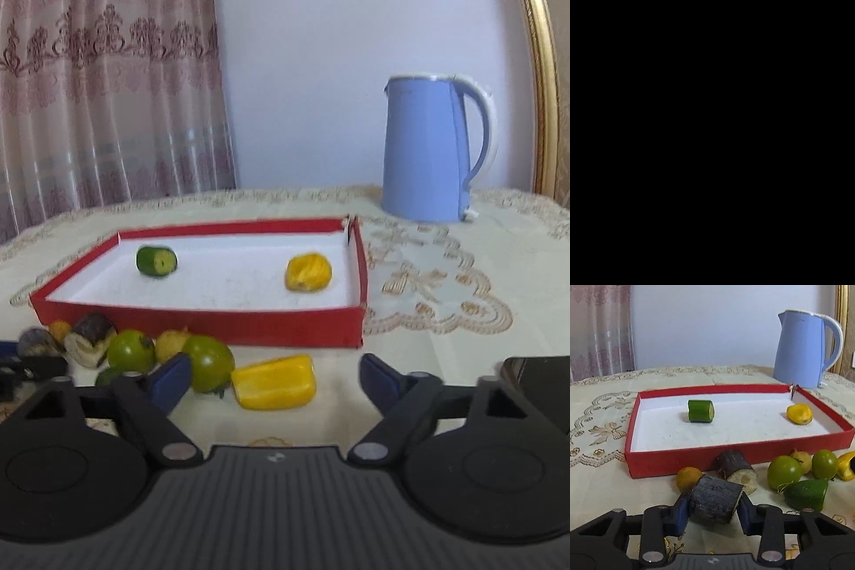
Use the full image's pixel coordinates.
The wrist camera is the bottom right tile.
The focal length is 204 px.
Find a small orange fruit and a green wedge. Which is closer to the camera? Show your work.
Small orange fruit: pixel (687, 478), depth ~ 17.9 cm
Green wedge: pixel (807, 494), depth ~ 15.9 cm
Depths: 15.9 < 17.9
Closer: green wedge
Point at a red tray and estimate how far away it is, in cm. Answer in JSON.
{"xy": [687, 458], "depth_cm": 19.8}
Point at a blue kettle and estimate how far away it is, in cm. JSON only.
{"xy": [804, 349], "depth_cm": 47.9}
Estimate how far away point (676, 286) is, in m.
0.93
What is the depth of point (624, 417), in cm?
32.0
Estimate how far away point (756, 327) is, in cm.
103.2
